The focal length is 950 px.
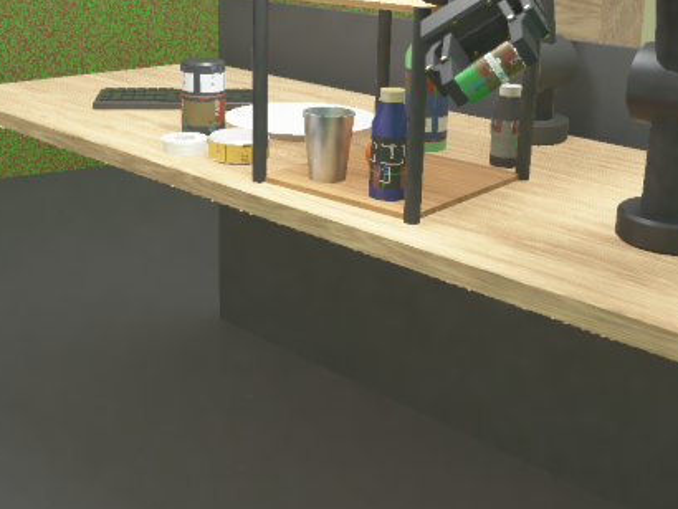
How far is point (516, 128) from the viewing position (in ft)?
4.340

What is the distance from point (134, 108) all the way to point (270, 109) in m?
0.240

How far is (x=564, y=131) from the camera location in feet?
4.881

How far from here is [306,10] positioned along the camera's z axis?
197.3 centimetres

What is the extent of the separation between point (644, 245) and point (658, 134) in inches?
4.73

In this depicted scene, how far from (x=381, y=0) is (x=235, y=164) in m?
0.352

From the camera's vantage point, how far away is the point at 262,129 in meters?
1.210

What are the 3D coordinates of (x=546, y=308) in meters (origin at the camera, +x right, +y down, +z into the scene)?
(0.201, 0.051, 0.926)

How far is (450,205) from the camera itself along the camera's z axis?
1.159 meters

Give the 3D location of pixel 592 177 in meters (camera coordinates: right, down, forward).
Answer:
(0.351, -0.107, 1.307)

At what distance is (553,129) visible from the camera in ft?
4.817

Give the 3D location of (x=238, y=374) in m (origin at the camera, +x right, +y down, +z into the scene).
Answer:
(-0.222, 0.265, 2.158)

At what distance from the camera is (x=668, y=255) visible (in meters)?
1.017

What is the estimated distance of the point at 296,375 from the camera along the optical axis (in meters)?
2.157

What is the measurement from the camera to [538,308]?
93.3cm
